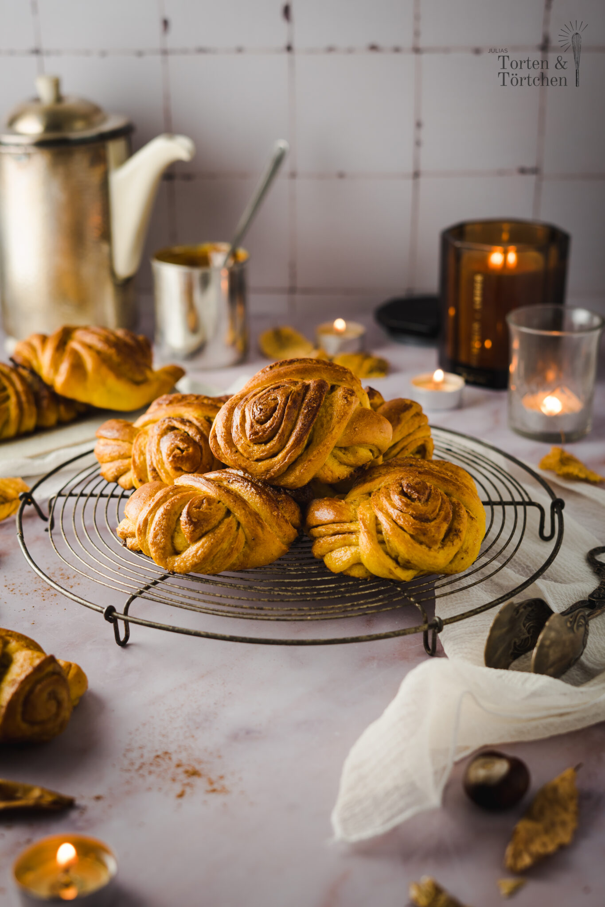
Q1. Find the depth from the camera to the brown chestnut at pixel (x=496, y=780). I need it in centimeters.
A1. About 56.2 centimeters

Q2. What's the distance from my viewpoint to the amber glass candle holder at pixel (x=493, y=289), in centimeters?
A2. About 92.5 centimeters

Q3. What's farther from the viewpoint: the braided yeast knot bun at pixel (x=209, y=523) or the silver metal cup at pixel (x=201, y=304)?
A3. The silver metal cup

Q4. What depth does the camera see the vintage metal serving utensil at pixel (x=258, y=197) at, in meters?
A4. About 0.941 meters

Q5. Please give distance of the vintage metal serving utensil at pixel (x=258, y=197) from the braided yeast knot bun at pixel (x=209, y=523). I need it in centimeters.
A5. About 36.5 centimeters

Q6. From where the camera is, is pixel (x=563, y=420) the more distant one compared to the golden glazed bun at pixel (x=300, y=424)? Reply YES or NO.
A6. YES

